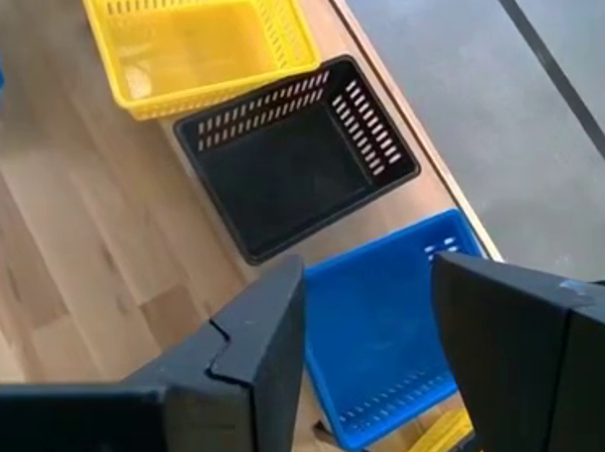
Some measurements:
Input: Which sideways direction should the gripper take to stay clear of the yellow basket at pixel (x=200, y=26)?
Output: right
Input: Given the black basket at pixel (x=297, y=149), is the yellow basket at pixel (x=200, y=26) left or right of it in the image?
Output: left
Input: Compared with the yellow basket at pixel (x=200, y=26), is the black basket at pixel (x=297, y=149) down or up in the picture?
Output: down
